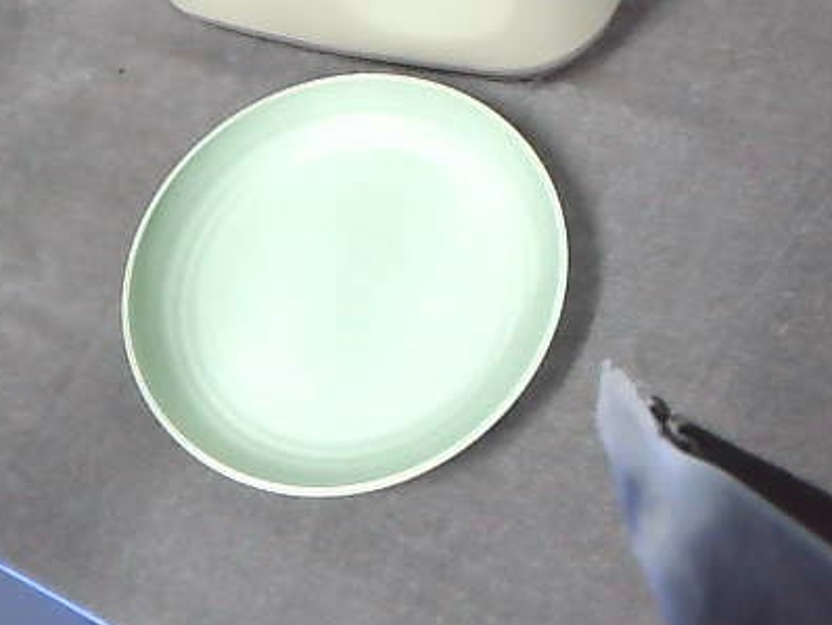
Width-wise, the plate comes in at 19.8 centimetres.
The distance between the camera and the plate comes out to 42.4 centimetres.
